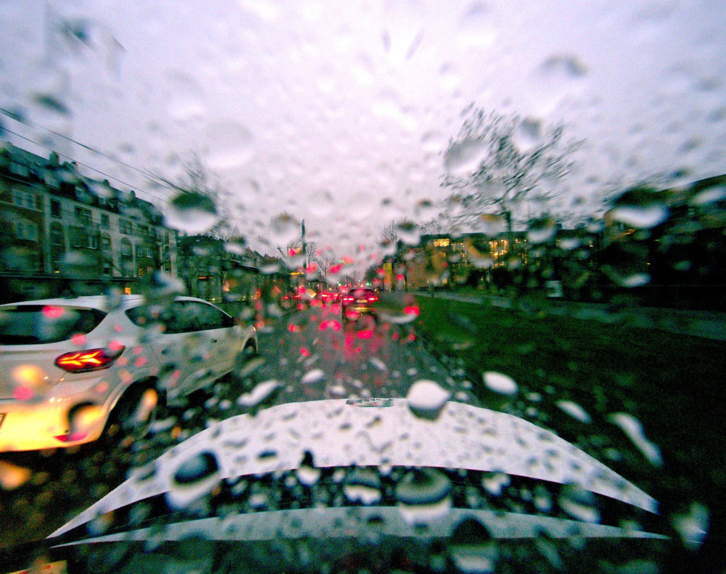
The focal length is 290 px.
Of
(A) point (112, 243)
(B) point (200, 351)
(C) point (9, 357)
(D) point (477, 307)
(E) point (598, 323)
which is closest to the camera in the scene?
(C) point (9, 357)

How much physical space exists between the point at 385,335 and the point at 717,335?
373 inches

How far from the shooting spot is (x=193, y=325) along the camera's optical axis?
3.72 metres

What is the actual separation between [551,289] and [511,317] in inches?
257

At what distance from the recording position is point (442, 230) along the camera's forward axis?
24.5 metres

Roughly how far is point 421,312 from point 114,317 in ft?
45.6

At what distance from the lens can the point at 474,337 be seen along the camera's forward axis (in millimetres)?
7296

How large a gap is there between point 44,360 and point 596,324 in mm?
10751

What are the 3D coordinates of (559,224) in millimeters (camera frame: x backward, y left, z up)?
(-24872, -16809, 5253)

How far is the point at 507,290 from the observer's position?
24744 millimetres

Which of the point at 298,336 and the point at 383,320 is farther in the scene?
the point at 383,320

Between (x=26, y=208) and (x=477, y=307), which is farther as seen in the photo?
(x=26, y=208)

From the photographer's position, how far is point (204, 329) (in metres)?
4.16

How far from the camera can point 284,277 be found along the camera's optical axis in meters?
20.4

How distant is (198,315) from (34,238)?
47.6m

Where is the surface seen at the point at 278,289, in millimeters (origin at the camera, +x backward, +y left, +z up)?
(-21786, 6269, -176)

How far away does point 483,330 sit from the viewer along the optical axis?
8525 millimetres

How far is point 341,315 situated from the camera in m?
12.9

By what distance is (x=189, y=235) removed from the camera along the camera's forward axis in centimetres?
2697

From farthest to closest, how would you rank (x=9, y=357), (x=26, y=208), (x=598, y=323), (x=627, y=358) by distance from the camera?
(x=26, y=208), (x=598, y=323), (x=627, y=358), (x=9, y=357)

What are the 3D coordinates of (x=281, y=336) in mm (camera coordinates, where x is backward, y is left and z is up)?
(-9559, 2669, -1575)

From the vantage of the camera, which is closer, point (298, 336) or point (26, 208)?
point (298, 336)

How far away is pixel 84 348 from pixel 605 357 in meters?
7.16
